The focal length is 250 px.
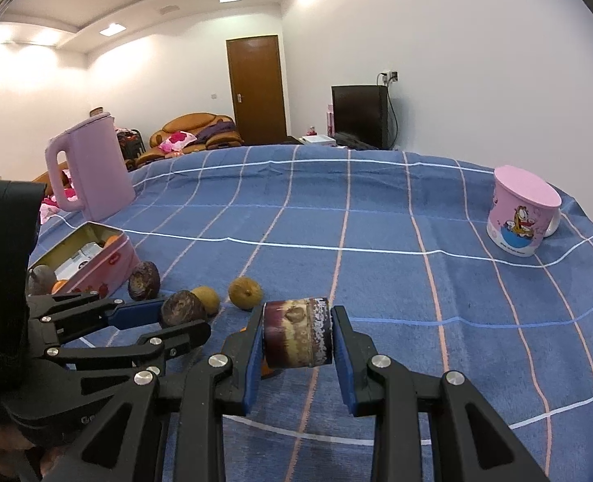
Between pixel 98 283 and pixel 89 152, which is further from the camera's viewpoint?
pixel 89 152

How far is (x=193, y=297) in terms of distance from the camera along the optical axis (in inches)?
6.57

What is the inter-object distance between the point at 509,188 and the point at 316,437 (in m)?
0.299

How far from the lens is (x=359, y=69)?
1.650 metres

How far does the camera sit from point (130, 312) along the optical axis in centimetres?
14.7

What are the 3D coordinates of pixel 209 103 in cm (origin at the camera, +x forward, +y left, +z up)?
(359.5, 145.5, 231.1)

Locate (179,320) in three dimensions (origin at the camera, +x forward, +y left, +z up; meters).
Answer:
(0.154, 0.080, -0.054)

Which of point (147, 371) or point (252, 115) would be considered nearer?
point (147, 371)

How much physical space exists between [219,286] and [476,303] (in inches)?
9.35

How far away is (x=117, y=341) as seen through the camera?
6.68 inches

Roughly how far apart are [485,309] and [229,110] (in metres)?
4.445

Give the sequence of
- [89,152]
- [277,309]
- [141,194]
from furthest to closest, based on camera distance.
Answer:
[141,194] > [89,152] > [277,309]

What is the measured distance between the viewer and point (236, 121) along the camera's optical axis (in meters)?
3.893

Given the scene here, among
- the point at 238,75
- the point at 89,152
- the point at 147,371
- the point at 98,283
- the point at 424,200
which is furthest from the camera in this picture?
the point at 238,75

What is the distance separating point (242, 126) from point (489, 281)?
4.422 meters

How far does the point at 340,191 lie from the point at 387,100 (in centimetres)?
132.7

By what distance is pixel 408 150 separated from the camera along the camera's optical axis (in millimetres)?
1416

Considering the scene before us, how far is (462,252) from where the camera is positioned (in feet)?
0.772

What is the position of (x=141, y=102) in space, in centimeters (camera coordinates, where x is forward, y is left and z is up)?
(318.3, 260.1, 235.0)

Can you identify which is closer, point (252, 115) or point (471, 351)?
point (471, 351)

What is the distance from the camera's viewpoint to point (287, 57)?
3.360 m

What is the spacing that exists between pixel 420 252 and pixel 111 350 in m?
0.273

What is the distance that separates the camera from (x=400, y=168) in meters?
0.340
